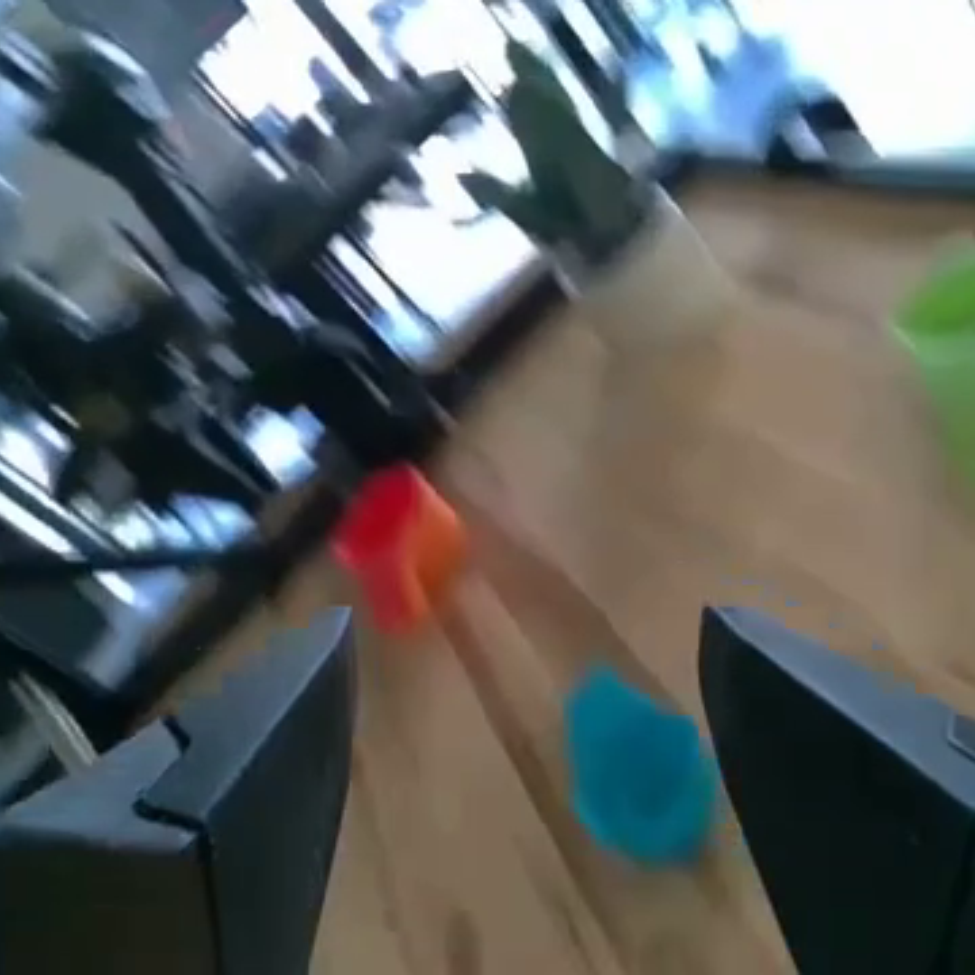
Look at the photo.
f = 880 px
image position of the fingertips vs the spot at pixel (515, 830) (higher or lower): Higher
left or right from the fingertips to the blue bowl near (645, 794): Right
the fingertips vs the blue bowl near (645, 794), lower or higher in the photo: Higher
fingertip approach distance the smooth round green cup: 332mm
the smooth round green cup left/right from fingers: Right 240mm
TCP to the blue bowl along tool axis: 214mm
